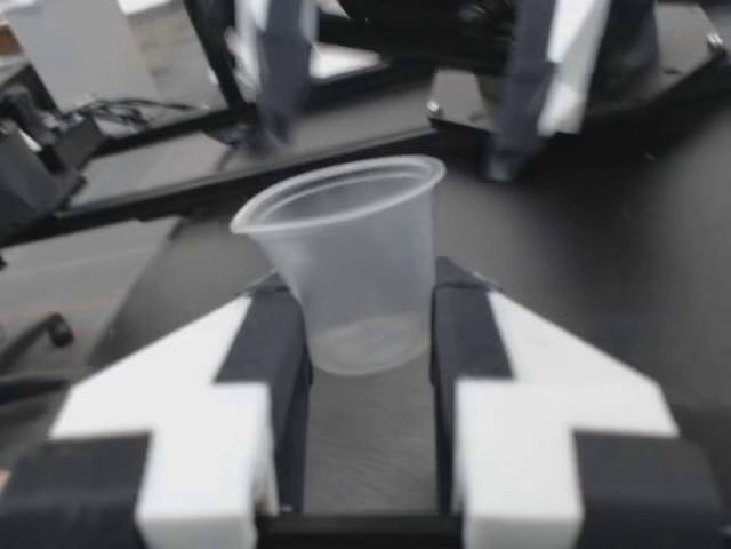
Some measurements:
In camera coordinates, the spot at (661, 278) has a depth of 36 cm.
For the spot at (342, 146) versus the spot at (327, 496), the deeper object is the spot at (342, 146).
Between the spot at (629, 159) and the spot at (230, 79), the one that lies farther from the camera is the spot at (230, 79).
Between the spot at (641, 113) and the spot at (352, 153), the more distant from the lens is the spot at (352, 153).
